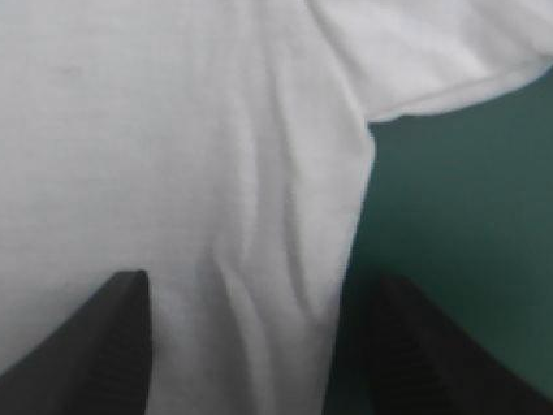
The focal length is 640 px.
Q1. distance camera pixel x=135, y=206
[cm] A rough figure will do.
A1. 12

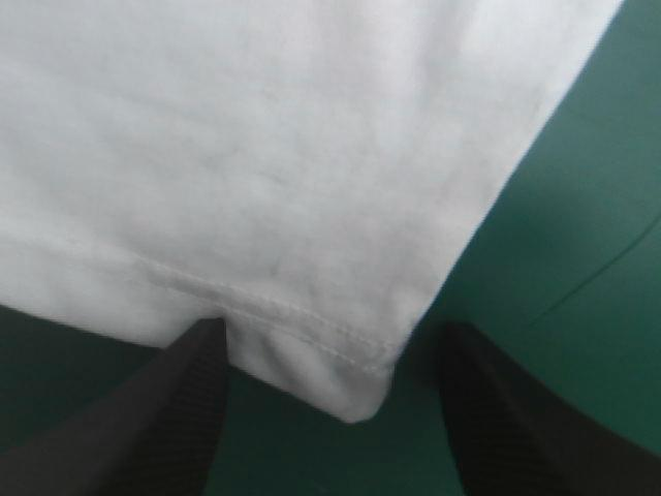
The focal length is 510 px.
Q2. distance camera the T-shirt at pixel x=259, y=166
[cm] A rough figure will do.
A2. 10

